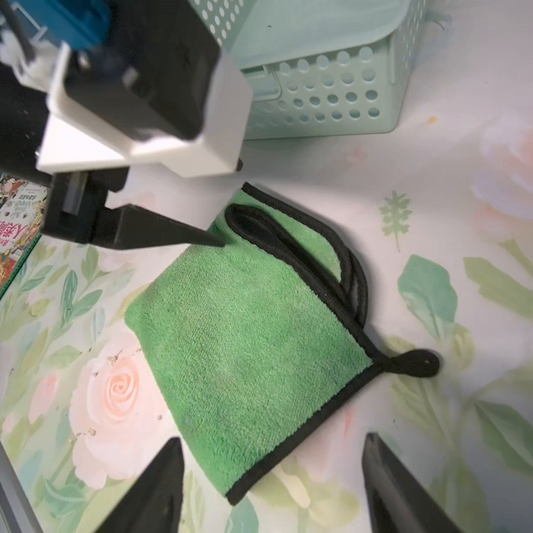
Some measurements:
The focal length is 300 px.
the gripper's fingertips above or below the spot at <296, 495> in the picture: above
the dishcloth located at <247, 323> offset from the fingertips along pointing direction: 4 inches
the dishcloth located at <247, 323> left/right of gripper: left
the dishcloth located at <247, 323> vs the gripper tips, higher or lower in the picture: higher
